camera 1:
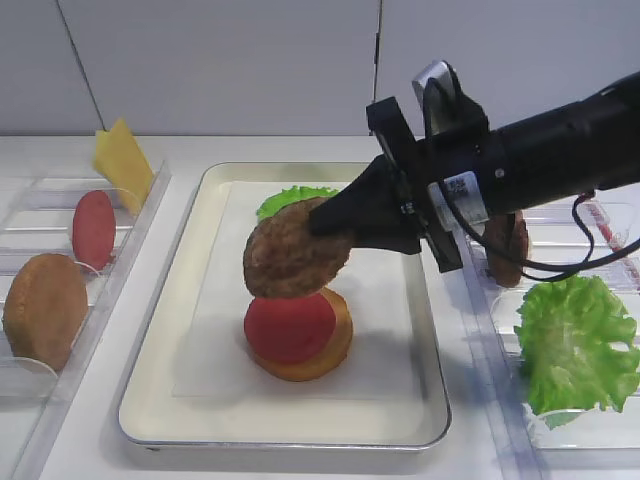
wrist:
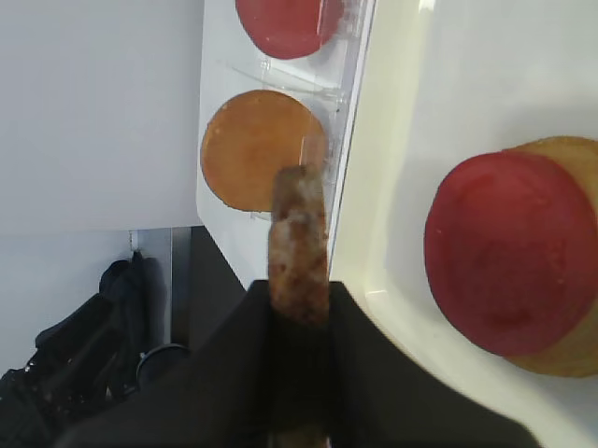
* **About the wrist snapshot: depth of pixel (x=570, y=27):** 18.5 cm.
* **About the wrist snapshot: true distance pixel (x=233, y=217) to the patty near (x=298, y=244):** 52.4 cm.
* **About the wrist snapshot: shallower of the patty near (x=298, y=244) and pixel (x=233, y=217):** The patty near (x=298, y=244).
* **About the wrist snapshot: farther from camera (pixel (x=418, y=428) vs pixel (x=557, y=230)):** Pixel (x=557, y=230).
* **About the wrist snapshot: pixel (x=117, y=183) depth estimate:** 77.4 cm.
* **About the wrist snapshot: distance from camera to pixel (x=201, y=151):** 32.7 cm.
